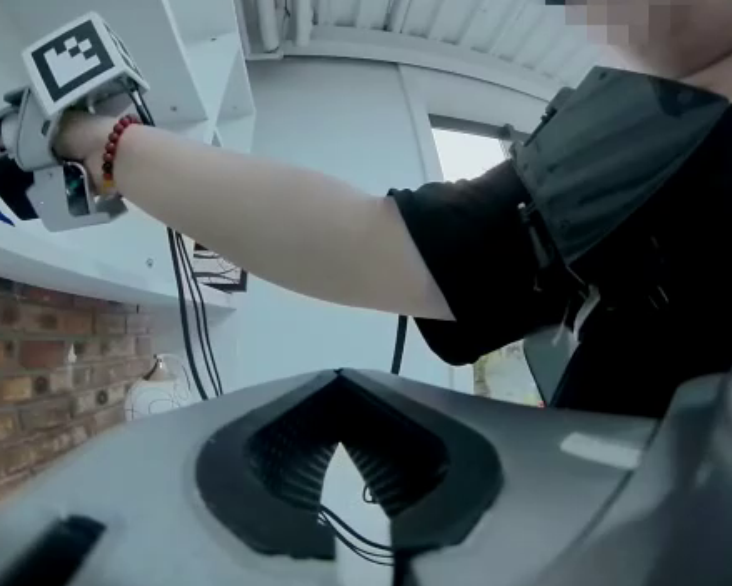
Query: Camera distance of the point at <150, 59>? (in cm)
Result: approx. 17.7 cm
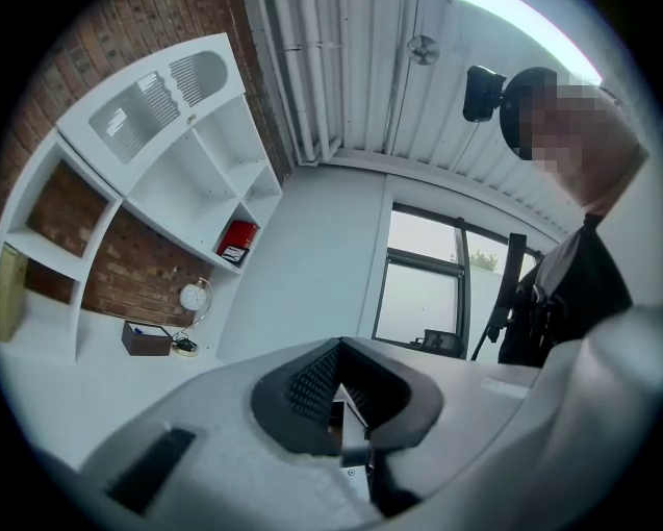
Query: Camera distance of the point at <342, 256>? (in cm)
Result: approx. 122.5 cm
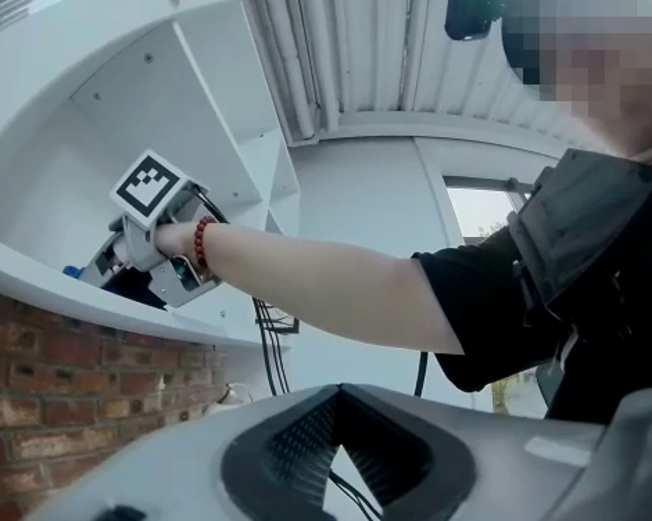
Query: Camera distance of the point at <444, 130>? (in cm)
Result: approx. 136.1 cm
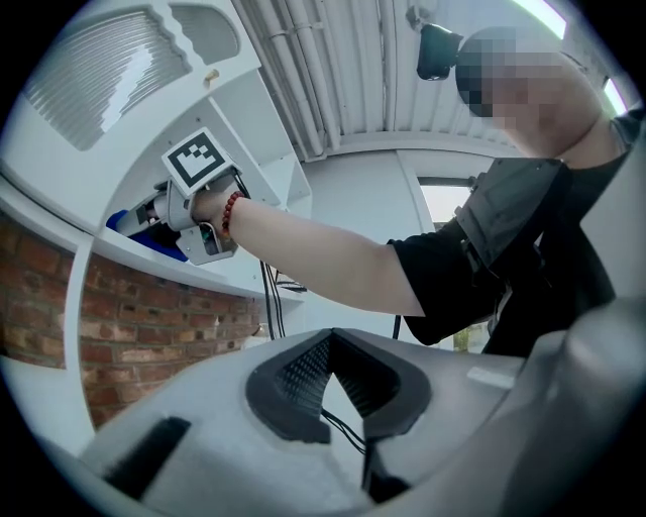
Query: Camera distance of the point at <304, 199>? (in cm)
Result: approx. 89.3 cm
